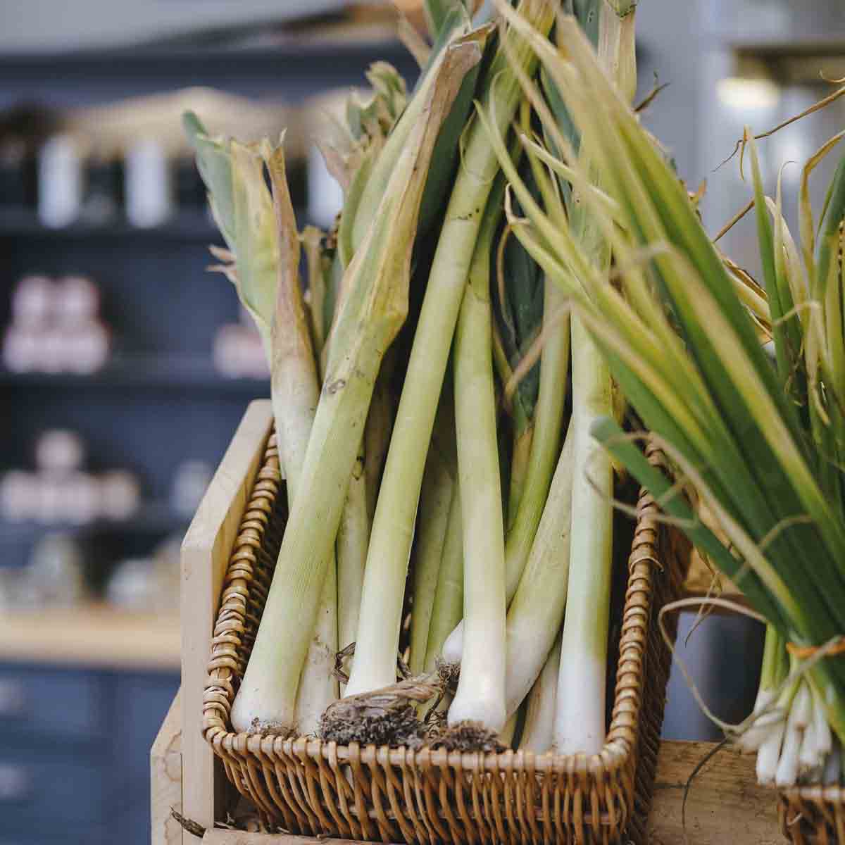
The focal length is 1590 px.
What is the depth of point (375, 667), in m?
1.01
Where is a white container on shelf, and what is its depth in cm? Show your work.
Pixel: (59, 182)
Endpoints: (58, 227), (62, 134)
Size in the image = sqrt((62 - 58)**2 + (227 - 134)**2) = 93 px
Real size ~ 13.0 cm
Distance from the camera = focal length * real size / size in the image = 1590 * 13.0 / 93 = 222.3 cm
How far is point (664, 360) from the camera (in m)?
0.94
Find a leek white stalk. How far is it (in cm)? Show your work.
Pixel: (343, 419)
Endpoints: (252, 728), (449, 49)
Size in the image = sqrt((449 - 252)**2 + (728 - 49)**2) = 707 px
Real size ~ 46.5 cm
Distance from the camera = focal length * real size / size in the image = 1590 * 46.5 / 707 = 104.6 cm
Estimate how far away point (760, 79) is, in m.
2.02
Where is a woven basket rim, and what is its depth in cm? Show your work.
Pixel: (426, 756)
Endpoints: (210, 675), (639, 665)
Size in the image = sqrt((639 - 210)**2 + (675 - 665)**2) = 429 px
Real size ~ 26.6 cm
Distance from the camera = focal length * real size / size in the image = 1590 * 26.6 / 429 = 98.6 cm
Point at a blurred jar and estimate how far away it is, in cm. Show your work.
Pixel: (147, 184)
Endpoints: (145, 138), (148, 227)
Size in the image = sqrt((148 - 145)**2 + (227 - 138)**2) = 89 px
Real size ~ 12.4 cm
Distance from the camera = focal length * real size / size in the image = 1590 * 12.4 / 89 = 221.5 cm
